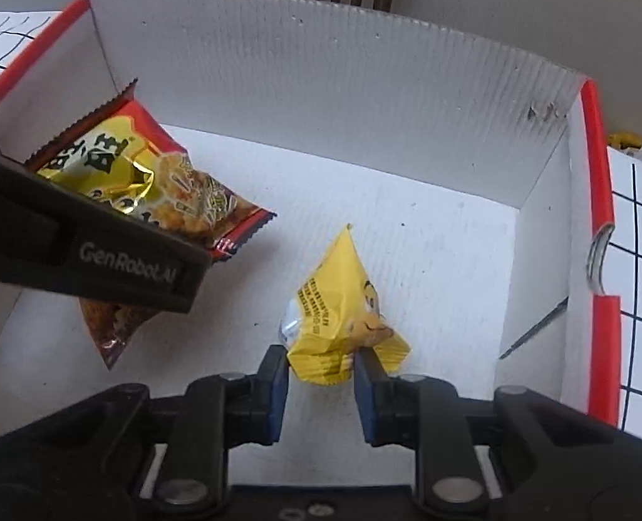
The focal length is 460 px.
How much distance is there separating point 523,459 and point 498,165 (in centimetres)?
20.7

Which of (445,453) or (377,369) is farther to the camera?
(377,369)

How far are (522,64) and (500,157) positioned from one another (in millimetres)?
62

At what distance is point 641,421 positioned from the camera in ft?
0.678

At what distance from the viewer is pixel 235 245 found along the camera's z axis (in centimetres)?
20.5

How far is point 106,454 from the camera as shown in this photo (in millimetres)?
63

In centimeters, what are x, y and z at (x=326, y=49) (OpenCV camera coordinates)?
(0.3, -10.4, 21.6)

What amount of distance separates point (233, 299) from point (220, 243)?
0.047 metres

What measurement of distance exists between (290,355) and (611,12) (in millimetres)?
996

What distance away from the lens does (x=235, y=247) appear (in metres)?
0.206

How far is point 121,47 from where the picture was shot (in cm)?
24.4

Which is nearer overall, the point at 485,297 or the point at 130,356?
the point at 130,356

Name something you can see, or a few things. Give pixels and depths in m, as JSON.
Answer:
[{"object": "small yellow packet", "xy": [339, 322], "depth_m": 0.142}]

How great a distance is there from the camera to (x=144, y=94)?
0.906 ft

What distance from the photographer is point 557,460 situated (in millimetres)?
61

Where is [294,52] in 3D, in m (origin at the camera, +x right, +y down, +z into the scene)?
(-0.014, -0.106, 0.222)

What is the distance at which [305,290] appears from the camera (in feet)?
0.501

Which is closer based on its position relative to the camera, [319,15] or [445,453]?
[445,453]
